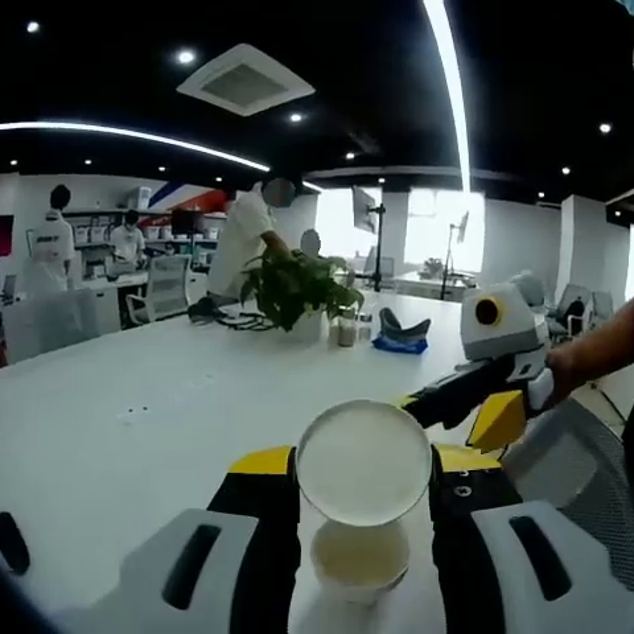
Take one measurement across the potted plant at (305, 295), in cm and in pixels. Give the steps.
Physical span ≈ 38.4 cm
Opposite edges: (243, 285), (360, 304)
Span in pixels = sqrt((360 - 243)^2 + (304 - 285)^2) = 119 px
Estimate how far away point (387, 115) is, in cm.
310.7
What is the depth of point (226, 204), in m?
5.554
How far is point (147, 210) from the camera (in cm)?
387.8
